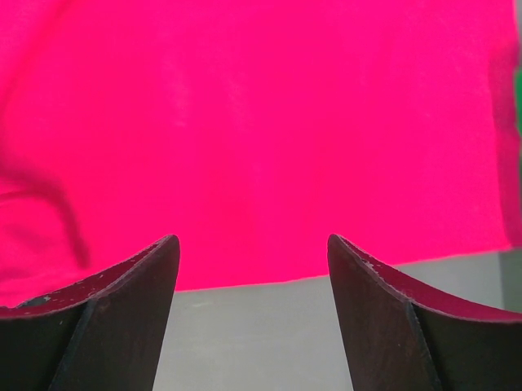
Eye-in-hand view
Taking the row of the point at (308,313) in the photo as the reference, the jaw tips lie above it.
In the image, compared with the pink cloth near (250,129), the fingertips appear lower.
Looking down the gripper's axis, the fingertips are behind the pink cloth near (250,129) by 12.6 centimetres.
